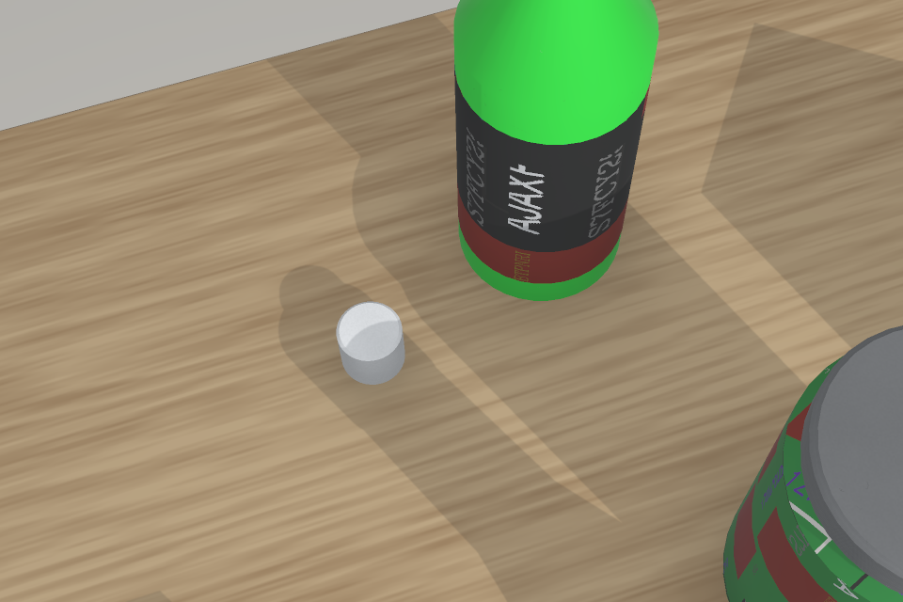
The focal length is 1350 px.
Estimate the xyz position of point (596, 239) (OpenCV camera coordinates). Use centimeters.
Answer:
(5.5, -2.3, 50.6)

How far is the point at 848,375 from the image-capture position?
37.8 cm

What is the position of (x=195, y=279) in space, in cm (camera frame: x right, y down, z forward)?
(-10.4, -0.9, 54.6)

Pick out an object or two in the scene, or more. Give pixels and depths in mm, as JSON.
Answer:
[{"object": "cylinder", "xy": [371, 342], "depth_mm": 504}]

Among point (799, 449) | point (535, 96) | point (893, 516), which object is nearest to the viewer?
point (893, 516)

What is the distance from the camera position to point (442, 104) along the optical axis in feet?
1.91

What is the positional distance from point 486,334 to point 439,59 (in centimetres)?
13.6

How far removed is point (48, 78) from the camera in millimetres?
1761

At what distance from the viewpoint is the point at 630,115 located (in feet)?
1.45

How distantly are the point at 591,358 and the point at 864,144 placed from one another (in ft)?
0.51

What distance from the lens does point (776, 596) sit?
1.385 ft

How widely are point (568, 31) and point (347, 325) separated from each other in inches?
6.11

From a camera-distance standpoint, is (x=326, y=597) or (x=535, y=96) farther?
(x=326, y=597)

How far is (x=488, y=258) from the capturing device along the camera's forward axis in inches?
20.59

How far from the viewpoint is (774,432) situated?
1.679 feet

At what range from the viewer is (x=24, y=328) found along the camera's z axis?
537mm

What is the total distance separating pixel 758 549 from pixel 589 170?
5.37 inches

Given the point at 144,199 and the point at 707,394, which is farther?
the point at 144,199
